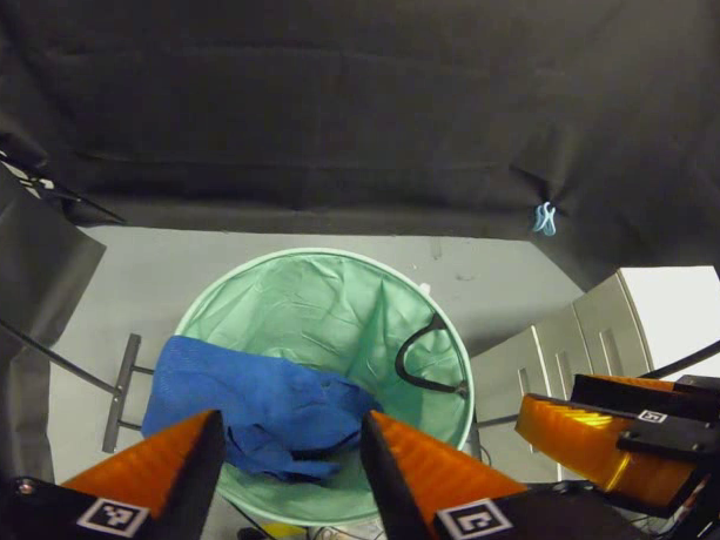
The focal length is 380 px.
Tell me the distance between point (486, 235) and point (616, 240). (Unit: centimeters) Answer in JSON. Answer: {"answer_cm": 49.6}
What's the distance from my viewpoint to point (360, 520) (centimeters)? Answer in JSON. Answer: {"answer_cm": 32.3}
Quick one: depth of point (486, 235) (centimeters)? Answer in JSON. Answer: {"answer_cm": 124.9}
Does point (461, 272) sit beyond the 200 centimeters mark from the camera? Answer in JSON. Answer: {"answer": false}
